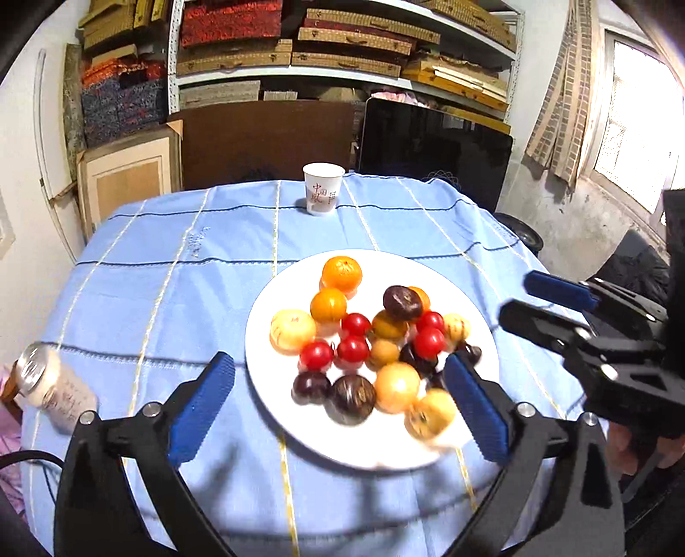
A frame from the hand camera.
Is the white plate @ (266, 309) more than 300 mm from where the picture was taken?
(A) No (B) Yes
A
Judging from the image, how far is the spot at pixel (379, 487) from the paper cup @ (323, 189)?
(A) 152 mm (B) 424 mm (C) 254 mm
B
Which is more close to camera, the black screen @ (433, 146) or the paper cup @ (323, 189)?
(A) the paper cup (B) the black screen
A
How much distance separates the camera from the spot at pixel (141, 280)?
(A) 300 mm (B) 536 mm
A
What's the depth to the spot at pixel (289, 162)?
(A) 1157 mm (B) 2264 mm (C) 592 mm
A
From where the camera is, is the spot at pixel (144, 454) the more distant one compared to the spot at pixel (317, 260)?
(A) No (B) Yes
A
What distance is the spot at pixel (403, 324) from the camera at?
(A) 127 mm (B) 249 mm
B
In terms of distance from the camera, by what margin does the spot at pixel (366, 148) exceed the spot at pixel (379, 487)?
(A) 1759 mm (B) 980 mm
B
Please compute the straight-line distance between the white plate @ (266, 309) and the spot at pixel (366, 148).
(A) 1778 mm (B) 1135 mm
B
